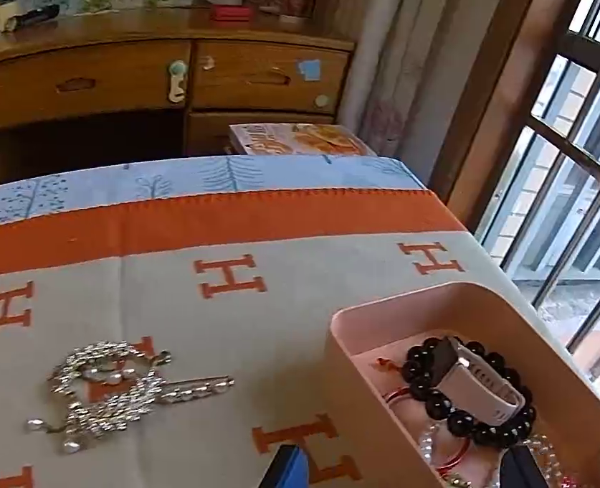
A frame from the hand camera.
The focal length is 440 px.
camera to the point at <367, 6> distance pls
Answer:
0.862 metres
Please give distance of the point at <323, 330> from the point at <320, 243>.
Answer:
0.098 metres
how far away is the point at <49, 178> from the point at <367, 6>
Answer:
0.734 metres
